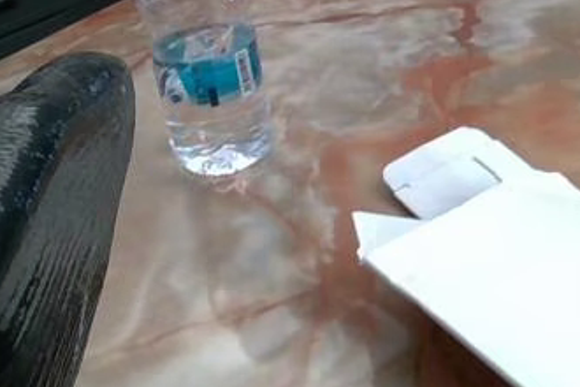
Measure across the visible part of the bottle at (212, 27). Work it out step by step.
Actual span ≈ 4.4 cm
Edge pixels: (153, 42), (246, 19)
Apparent span = sqrt((246 - 153)^2 + (42 - 19)^2) = 96 px
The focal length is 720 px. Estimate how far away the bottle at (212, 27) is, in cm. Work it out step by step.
Depth = focal length * actual span / apparent span = 720 * 4.4 / 96 = 33.0 cm
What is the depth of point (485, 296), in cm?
19.6
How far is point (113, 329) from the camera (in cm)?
26.2
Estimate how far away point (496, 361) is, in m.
0.174
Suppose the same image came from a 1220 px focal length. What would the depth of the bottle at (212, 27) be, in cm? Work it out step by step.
Depth = focal length * actual span / apparent span = 1220 * 4.4 / 96 = 55.9 cm
